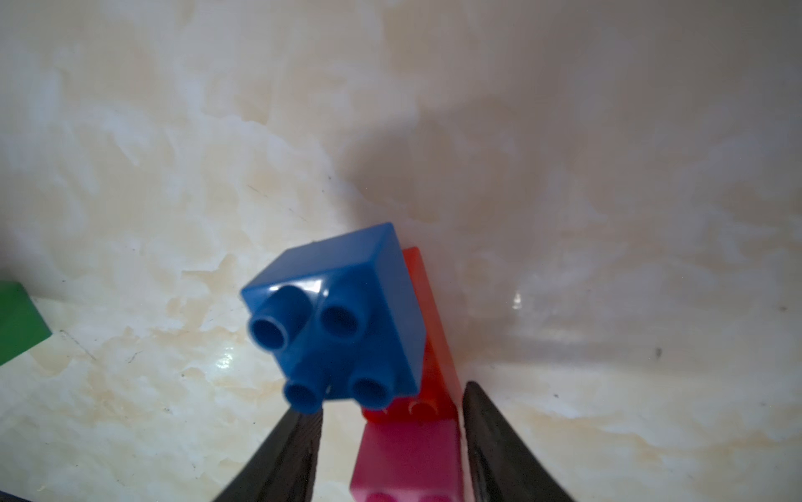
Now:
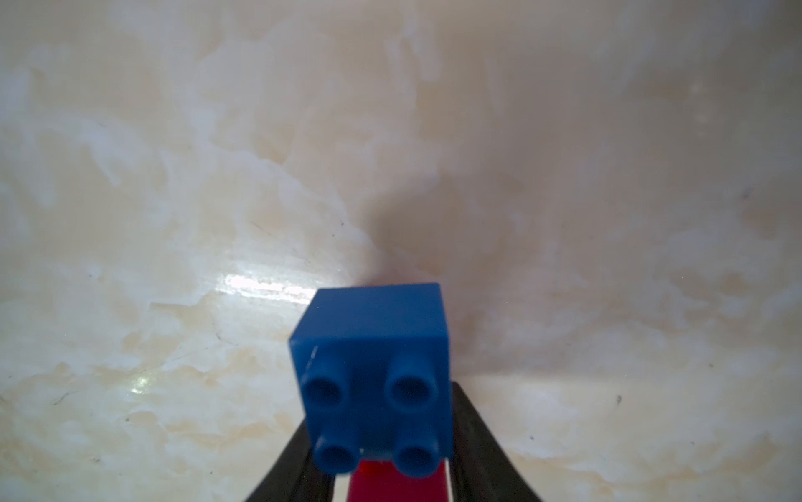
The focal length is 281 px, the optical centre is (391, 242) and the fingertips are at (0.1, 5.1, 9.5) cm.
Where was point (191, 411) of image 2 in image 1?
[229, 367]
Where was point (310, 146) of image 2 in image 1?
[288, 101]
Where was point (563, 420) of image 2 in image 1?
[591, 376]
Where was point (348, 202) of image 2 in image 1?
[332, 155]
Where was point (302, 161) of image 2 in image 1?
[283, 118]
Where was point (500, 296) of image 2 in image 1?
[503, 241]
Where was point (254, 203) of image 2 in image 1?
[248, 167]
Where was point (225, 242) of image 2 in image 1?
[231, 208]
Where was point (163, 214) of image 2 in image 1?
[177, 187]
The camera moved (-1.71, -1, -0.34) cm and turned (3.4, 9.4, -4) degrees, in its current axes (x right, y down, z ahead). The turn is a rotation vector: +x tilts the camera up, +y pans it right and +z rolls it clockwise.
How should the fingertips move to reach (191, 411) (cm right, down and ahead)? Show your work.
Match in image 1: (229, 367)
Lens distortion: small
Without the rotation = (229, 367) rotated by (-3.4, -9.4, 4) degrees = (143, 390)
Shift in x = 143 - 191 = -48 px
Pixels from centre = 143 - 391 = -248 px
Depth = (focal length · move right - pixels from centre · move ahead) / shift = (281 · (-1.71) - (-248) · (-0.34)) / (-48) = (-480.51 - 84.32) / (-48) = -564.83 / (-48) = 11.8 cm
Right of the camera ≈ -8.4 cm
Down from the camera ≈ 6.6 cm
Offset = (right, down, depth) - fingertips = (-8.4, 6.6, 11.8) - (0.1, 5.1, 9.5) = (-8.5, 1.5, 2.3) cm
Would the fingertips close on that exact spot? no
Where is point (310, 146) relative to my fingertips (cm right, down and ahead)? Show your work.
Match in image 1: (288, 101)
Lens distortion: small
Without the rotation = (288, 101) rotated by (-3.4, -9.4, 4) degrees = (246, 103)
Shift in x = 246 - 310 = -64 px
Pixels from centre = 246 - 391 = -145 px
Depth = (focal length · move right - pixels from centre · move ahead) / shift = (281 · (-1.71) - (-145) · (-0.34)) / (-64) = (-480.51 - 49.3) / (-64) = -529.81 / (-64) = 8.3 cm
Right of the camera ≈ -2.4 cm
Down from the camera ≈ -2.6 cm
Offset = (right, down, depth) - fingertips = (-2.4, -2.6, 8.3) - (0.1, 5.1, 9.5) = (-2.5, -7.7, -1.2) cm
Would the fingertips close on that exact spot? no
